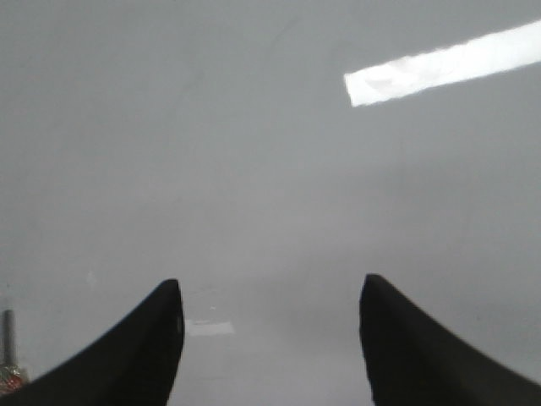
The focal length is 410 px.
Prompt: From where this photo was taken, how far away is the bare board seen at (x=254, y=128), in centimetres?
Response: Somewhere near 27.7 cm.

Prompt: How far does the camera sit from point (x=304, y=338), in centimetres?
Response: The depth is 24.9 cm.

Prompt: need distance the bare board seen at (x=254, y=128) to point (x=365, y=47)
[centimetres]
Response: Somewhere around 8.6 cm.

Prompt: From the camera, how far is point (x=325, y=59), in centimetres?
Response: That's 26.0 cm.

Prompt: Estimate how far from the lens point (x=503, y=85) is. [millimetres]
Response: Roughly 217 mm from the viewpoint.

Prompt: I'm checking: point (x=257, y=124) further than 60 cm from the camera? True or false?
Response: false

